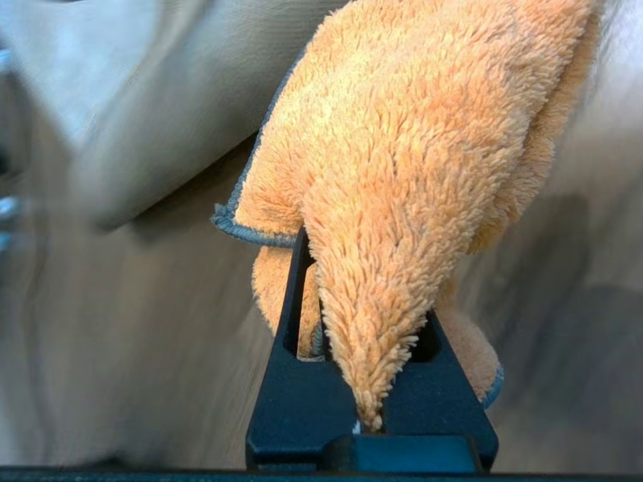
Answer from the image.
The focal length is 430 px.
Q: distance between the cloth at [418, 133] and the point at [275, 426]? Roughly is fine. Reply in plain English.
62 millimeters or so.
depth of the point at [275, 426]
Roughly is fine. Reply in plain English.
Estimated at 70 millimeters.
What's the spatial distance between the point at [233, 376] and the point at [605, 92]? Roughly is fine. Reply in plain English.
They're about 415 millimeters apart.
